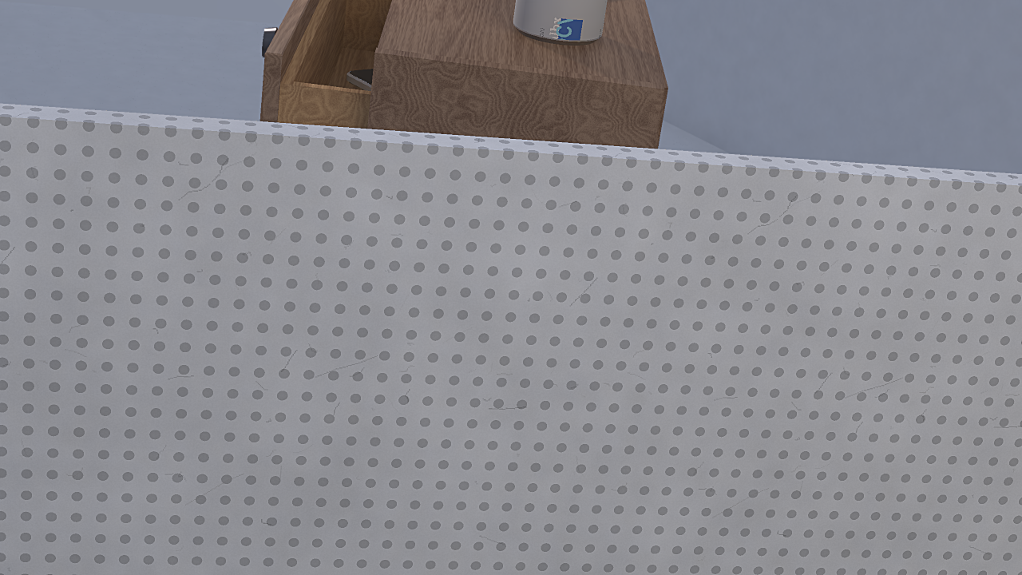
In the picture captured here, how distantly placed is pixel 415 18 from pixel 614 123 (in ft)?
0.597

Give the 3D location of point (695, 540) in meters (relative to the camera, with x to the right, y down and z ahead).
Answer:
(0.109, 0.148, 0.998)

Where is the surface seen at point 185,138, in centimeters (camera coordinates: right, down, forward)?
(-16.2, -7.4, 84.8)

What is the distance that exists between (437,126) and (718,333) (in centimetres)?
30.8

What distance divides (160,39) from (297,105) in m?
4.574

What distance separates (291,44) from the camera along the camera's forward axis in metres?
1.219

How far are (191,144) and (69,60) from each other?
15.142 ft

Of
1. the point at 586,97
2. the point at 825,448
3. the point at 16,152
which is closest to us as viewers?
the point at 16,152

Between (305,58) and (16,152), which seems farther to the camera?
(305,58)

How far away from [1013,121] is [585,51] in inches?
133.83

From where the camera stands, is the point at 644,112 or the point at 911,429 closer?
the point at 911,429

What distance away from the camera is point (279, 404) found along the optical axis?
917 mm

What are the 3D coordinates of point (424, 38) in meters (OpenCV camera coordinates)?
(-0.061, -0.175, 1.195)

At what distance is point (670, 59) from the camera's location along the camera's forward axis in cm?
541.6

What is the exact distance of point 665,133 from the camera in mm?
5352

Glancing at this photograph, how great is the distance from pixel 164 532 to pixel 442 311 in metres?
0.199

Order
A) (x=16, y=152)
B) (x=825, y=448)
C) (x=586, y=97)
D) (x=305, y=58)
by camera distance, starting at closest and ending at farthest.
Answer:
(x=16, y=152)
(x=825, y=448)
(x=586, y=97)
(x=305, y=58)

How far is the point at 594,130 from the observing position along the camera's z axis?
1165 millimetres

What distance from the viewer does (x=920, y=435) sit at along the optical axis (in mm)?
994

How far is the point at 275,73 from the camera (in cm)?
117.0

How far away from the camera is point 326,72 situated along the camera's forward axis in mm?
1457

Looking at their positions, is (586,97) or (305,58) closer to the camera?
(586,97)

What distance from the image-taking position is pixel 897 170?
0.934m
